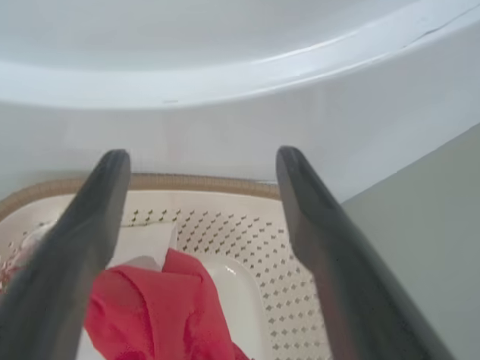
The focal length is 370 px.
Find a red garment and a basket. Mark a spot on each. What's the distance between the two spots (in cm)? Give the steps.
Red garment: pixel (157, 328), depth ≈ 22.8 cm
Basket: pixel (224, 211), depth ≈ 34.6 cm
Difference in the image plane ≈ 6.6 cm
Depth difference = 34.6 − 22.8 = 11.8 cm
Total distance = √(difference in the image plane² + depth difference²) = √(6.6² + 11.8²) = 13.5 cm
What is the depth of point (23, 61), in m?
0.208
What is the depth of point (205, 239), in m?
0.390
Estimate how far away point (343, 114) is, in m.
0.248
